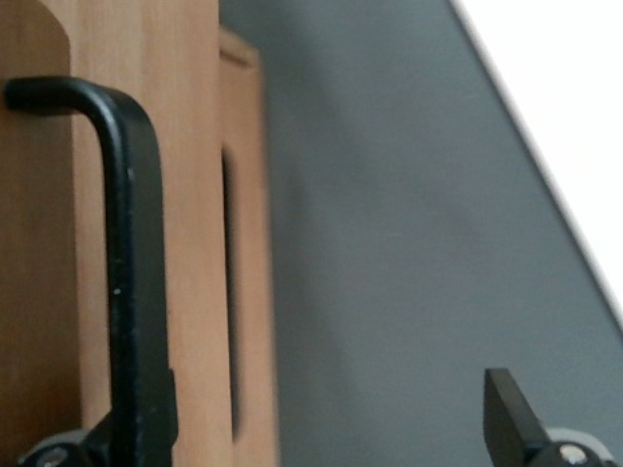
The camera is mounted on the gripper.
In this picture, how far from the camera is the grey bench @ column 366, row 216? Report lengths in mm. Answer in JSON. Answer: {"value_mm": 374}
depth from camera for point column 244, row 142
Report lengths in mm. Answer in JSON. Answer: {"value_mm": 366}
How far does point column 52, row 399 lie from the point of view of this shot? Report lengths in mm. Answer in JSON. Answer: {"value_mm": 141}
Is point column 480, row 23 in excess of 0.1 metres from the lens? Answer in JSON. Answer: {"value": true}
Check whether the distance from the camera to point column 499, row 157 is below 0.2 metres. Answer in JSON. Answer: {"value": false}
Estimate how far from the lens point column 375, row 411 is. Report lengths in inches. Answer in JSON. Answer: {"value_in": 15.3}
